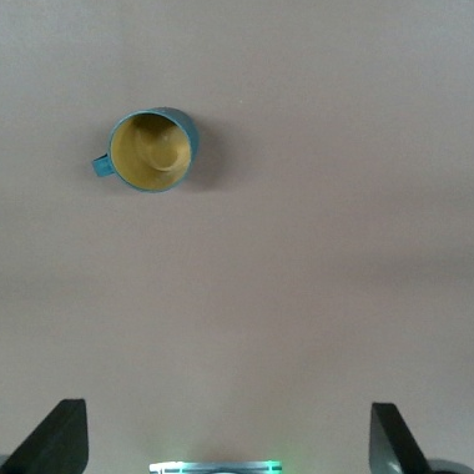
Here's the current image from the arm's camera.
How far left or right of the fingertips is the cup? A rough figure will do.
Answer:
12 cm to the left
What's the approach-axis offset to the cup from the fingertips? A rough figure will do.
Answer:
42 cm
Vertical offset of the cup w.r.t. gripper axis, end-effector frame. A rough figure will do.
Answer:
12 cm up
